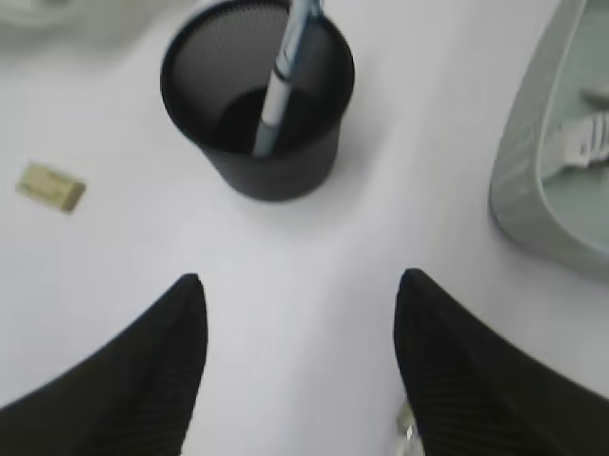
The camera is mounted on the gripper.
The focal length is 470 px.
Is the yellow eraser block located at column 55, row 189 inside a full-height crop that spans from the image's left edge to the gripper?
Yes
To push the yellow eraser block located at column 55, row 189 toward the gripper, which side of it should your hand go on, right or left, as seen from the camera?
Left
